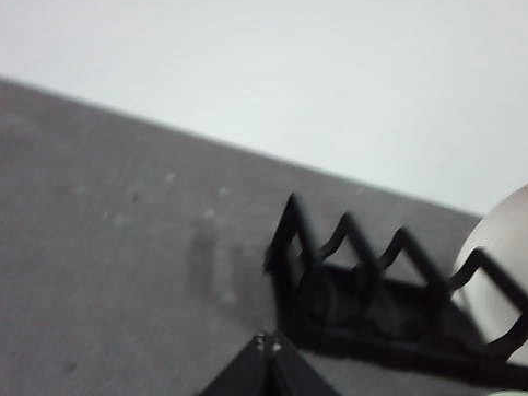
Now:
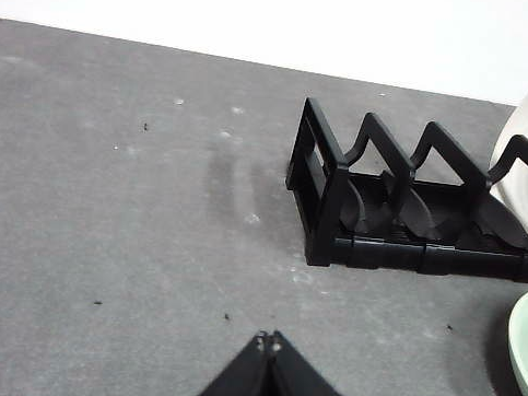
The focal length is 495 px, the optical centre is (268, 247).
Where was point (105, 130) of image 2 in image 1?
[96, 197]
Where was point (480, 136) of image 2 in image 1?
[446, 241]
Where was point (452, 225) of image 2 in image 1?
[415, 325]
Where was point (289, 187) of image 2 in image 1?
[266, 271]
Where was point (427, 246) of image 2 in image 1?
[392, 343]
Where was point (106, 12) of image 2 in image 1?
[110, 87]
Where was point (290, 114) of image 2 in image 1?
[274, 200]
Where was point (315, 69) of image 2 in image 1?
[298, 162]
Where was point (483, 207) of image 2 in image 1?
[445, 311]
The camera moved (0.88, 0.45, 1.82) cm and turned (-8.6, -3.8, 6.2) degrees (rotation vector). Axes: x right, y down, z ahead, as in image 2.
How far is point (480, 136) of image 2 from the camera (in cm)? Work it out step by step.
In image 1: (446, 241)
Lens distortion: small
Without the rotation = (446, 241) rotated by (8.6, 3.8, -6.2) degrees = (481, 143)
Parallax in y = 143 - 136 = 7 px, too small to triangulate
Depth: about 64.2 cm
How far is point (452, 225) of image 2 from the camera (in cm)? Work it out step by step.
In image 1: (415, 325)
Lens distortion: small
Without the rotation = (415, 325) rotated by (8.6, 3.8, -6.2) degrees = (454, 233)
Parallax in y = 233 - 225 = 8 px, too small to triangulate
Depth: about 38.1 cm
